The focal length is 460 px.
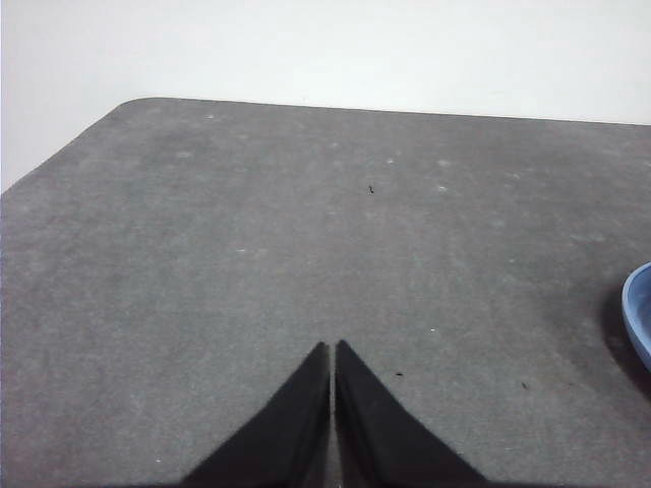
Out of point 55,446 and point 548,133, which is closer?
point 55,446

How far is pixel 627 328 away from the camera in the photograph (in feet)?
0.960

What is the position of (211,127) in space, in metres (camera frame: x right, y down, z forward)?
(-0.157, -0.151, 0.596)

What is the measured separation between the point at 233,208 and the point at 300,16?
34.8 cm

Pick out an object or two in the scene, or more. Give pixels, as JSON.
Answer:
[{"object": "blue plate", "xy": [640, 320]}]

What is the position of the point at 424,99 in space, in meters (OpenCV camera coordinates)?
(0.137, -0.218, 0.692)

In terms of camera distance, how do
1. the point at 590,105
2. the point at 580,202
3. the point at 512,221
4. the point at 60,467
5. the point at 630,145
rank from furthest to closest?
the point at 590,105 > the point at 630,145 > the point at 580,202 > the point at 512,221 > the point at 60,467

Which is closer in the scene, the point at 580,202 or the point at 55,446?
the point at 55,446

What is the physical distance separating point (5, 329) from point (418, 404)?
0.248 meters

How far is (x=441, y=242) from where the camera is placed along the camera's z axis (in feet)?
1.300

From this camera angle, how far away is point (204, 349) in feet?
0.908

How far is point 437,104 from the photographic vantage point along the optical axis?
2.285ft

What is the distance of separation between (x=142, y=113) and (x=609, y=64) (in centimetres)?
66.6

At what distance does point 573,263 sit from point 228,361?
0.938ft

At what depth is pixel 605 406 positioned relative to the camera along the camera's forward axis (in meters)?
0.261

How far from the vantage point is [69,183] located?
44.1 centimetres

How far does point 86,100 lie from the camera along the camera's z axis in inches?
26.77

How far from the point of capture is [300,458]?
77 mm
